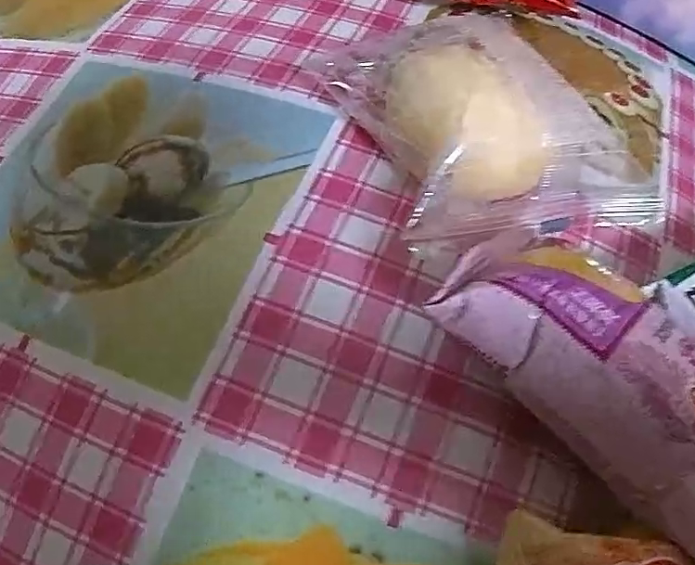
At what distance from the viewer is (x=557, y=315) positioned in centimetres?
12.7

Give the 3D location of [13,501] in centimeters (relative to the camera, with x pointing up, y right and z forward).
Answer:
(-5.8, -9.7, 13.5)

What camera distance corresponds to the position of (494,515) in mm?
143

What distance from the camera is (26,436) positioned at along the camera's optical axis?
144 mm

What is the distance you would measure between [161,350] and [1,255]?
7.4 centimetres

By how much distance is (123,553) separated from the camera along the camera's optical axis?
13.1cm

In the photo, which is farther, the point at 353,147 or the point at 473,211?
the point at 353,147

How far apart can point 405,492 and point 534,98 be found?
0.120 metres

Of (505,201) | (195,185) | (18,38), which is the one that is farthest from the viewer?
(18,38)

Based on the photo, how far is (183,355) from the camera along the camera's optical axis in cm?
15.9

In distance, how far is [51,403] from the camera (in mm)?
149

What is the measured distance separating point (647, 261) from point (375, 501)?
0.426 ft

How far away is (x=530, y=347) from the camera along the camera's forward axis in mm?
129

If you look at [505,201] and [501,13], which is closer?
[505,201]

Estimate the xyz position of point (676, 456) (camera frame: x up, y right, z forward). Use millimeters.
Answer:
(-36, 75, 110)

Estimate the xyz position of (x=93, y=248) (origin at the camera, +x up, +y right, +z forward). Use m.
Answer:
(0.014, -0.083, 0.175)

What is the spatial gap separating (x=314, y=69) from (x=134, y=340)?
0.417ft

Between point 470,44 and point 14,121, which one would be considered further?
point 14,121

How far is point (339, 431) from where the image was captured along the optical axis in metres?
0.151

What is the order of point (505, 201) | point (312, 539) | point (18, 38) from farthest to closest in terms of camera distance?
point (18, 38)
point (505, 201)
point (312, 539)

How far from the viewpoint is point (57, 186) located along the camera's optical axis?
186 mm

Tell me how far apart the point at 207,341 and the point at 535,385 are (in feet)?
0.301

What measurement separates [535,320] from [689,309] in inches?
2.49
